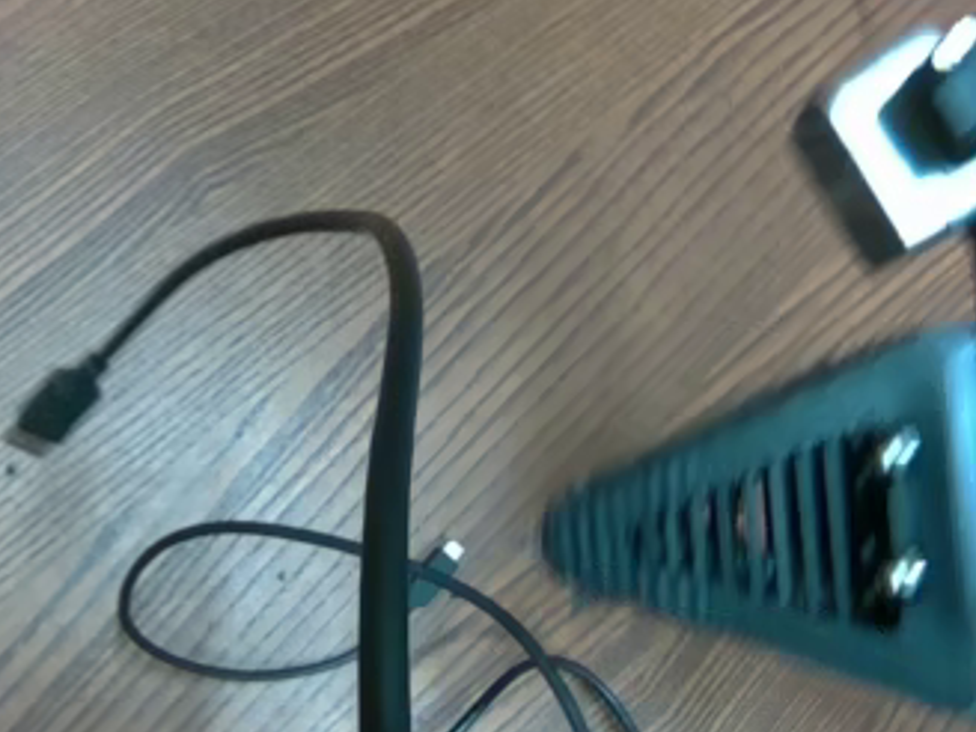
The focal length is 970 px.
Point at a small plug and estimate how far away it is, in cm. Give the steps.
Position in the image: (63, 397)
Endpoints: (23, 447), (97, 358)
Span in the image = sqrt((97 - 23)^2 + (447 - 358)^2) = 116 px
True span: about 4.5 cm
Distance = focal length * true span / span in the image = 970 * 4.5 / 116 = 37.6 cm
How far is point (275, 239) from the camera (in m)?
0.41
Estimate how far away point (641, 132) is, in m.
0.46
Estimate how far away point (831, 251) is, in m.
0.48
